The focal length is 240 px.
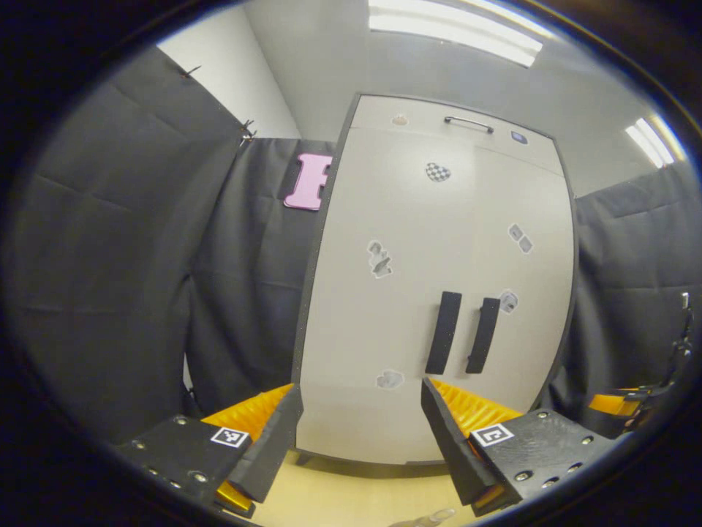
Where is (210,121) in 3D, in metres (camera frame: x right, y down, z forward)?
(-0.673, -0.768, 0.763)

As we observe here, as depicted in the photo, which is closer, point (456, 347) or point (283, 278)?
point (456, 347)

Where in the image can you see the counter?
[355,498]

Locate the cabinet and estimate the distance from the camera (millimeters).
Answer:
(435, 293), 344 millimeters

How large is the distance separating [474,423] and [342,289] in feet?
0.99

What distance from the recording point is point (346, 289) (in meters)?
0.36

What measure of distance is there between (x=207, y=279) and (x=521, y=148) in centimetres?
115.2

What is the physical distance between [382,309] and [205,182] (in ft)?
3.19

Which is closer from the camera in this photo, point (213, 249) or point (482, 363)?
point (482, 363)

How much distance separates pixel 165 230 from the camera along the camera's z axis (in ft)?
2.19

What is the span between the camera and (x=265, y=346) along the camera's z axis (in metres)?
0.82

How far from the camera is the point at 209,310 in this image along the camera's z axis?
2.675ft

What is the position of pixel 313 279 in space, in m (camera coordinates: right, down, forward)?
(-0.061, 0.030, 0.374)

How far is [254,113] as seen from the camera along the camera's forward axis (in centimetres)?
126.0

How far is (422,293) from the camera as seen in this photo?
346mm

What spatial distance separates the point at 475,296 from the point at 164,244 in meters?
0.97

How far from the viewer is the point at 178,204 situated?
0.71 metres

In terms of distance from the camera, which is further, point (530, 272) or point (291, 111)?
point (291, 111)

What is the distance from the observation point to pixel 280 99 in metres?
1.58
